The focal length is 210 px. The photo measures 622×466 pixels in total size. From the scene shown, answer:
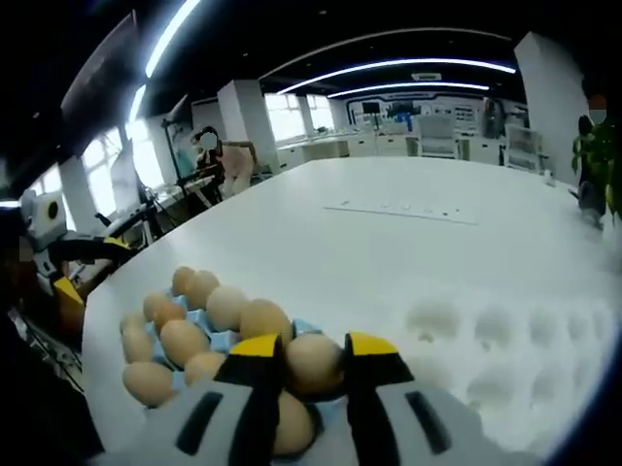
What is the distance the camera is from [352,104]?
592.9cm

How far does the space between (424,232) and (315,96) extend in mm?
7290

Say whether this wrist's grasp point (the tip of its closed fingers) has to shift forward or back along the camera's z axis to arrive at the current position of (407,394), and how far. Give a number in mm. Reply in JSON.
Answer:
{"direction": "back", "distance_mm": 81}

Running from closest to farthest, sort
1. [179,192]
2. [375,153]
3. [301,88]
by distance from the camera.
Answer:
[179,192] → [375,153] → [301,88]

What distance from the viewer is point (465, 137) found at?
1.669m

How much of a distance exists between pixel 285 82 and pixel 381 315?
5.909 meters

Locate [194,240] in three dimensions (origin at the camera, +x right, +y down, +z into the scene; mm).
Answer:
(-280, 1, 424)

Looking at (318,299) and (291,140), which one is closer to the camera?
(318,299)

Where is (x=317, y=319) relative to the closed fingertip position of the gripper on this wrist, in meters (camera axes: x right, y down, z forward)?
(-0.008, 0.020, 0.053)

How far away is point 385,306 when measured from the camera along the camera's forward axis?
17.7cm

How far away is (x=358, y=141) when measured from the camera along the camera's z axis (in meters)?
2.351

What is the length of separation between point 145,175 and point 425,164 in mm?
4629

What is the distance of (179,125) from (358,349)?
6.513 ft

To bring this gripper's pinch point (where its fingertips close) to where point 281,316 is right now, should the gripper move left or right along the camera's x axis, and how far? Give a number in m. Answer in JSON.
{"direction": "left", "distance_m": 0.033}

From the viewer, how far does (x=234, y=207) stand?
58.4 cm

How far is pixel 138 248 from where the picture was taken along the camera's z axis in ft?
4.832

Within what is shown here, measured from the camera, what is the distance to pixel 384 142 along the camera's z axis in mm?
2162

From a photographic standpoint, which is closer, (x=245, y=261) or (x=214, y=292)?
(x=214, y=292)

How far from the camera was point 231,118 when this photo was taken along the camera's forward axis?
3.509 metres

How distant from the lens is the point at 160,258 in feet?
1.244

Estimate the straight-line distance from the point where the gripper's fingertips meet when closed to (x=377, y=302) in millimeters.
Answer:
75

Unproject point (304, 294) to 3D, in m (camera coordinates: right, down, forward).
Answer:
(-0.010, 0.059, 0.215)

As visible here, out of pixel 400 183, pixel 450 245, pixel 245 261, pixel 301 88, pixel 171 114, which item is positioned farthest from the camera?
pixel 301 88

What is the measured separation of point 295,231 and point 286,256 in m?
0.074

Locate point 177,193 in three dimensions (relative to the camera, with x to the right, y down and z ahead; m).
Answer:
(-1.335, -0.454, 1.639)

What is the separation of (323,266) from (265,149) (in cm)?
437.1

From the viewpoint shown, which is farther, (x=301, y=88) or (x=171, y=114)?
(x=301, y=88)
